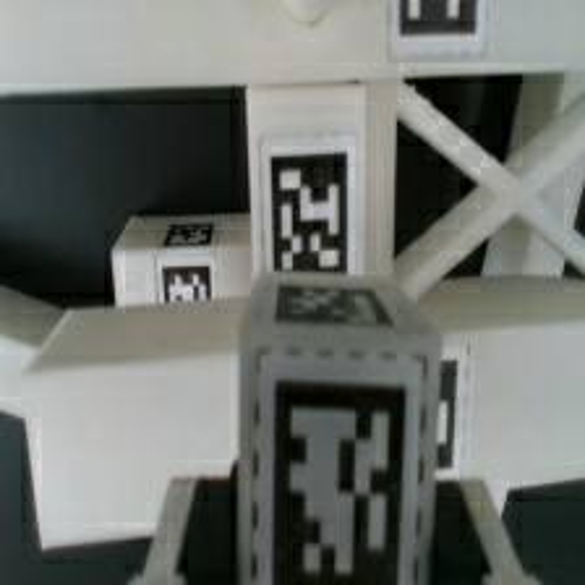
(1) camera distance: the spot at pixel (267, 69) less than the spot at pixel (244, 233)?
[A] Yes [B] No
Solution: A
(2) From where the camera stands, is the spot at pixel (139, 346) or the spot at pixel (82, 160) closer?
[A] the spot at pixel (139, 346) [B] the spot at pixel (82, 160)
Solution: A
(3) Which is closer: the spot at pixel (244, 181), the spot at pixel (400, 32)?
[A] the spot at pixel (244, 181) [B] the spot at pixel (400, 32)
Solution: B
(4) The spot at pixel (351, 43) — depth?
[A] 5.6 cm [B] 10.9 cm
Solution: B
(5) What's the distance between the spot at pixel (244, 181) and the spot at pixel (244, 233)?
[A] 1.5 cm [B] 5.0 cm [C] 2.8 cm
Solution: C
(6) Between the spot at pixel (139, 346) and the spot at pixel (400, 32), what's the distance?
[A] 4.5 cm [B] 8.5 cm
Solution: B
